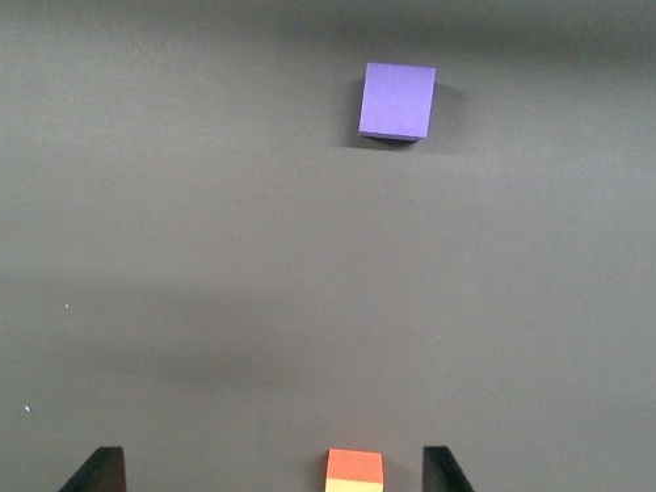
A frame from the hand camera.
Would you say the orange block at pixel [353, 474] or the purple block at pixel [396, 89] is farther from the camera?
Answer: The orange block.
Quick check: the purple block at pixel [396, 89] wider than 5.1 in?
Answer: No.
